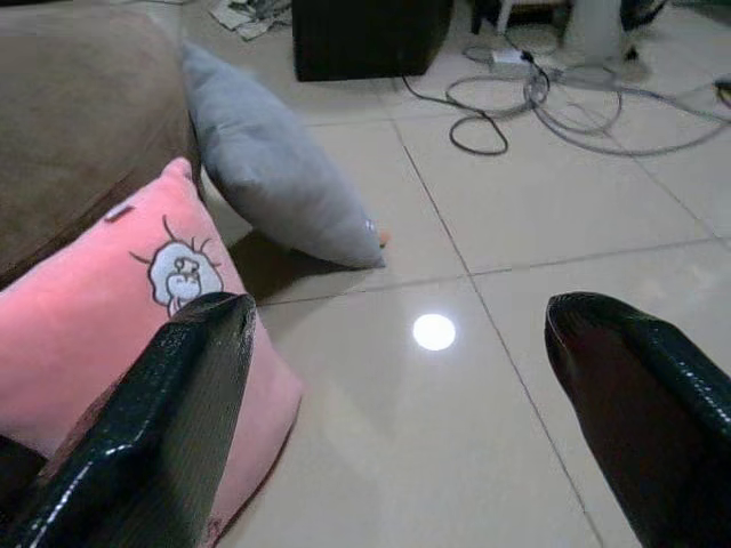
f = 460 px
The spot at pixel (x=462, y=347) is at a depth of 74.8 cm.
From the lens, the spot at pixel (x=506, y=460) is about 62.9 cm away.
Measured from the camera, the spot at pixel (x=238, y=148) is 55.2 cm away.
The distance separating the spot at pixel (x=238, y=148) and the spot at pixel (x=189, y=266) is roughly 18.4 cm.
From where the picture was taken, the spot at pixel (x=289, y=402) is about 60.2 cm away.
